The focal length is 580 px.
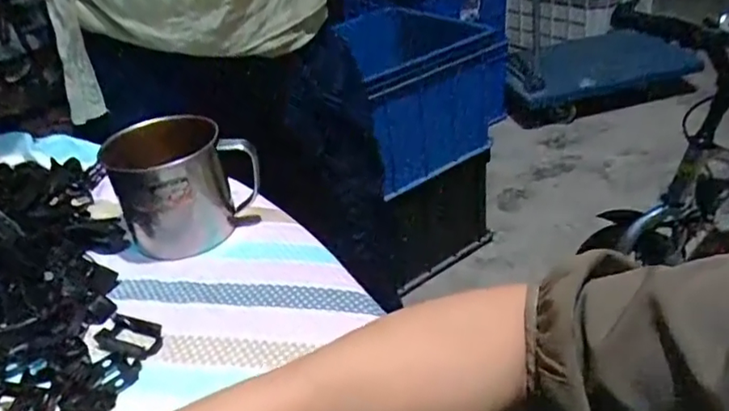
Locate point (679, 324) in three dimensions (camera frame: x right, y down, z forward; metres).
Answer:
(0.147, 0.055, 0.270)

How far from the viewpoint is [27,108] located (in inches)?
26.99

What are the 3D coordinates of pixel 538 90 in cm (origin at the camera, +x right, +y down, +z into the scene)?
(72.0, -47.6, 239.4)

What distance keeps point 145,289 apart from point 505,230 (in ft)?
4.947

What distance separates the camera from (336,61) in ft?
2.646

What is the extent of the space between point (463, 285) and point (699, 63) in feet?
5.547

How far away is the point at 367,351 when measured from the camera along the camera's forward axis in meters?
0.295

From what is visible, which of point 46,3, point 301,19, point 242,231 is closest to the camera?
point 242,231

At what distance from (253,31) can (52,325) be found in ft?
1.312

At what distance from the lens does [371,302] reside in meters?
0.414

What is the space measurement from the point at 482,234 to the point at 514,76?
87.4cm

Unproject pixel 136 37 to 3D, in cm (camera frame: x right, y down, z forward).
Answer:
(-25.1, -18.4, 63.6)

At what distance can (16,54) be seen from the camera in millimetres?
654

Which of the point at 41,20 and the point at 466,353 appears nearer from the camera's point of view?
the point at 466,353

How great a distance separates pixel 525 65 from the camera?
2514 mm

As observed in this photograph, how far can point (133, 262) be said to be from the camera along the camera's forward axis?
1.592ft

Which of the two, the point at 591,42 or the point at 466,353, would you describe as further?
the point at 591,42

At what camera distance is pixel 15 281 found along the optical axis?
43.0 centimetres

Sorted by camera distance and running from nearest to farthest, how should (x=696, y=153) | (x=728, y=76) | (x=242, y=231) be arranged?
(x=242, y=231)
(x=728, y=76)
(x=696, y=153)

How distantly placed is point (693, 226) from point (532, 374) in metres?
0.889

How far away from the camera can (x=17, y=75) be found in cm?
66.7

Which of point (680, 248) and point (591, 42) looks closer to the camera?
point (680, 248)
